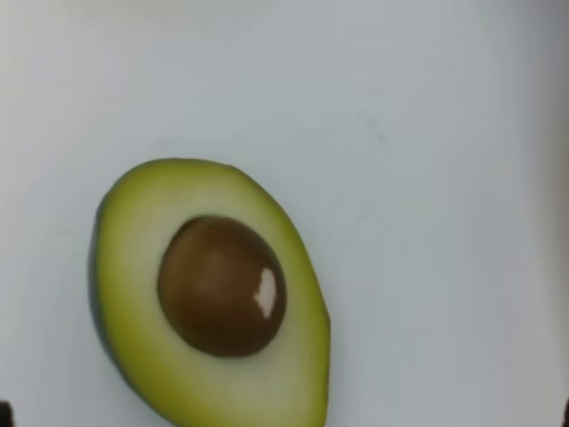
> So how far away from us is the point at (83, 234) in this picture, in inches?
Around 8.8 inches
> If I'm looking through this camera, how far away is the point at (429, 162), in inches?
Around 10.4 inches
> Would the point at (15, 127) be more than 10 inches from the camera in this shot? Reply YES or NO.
NO
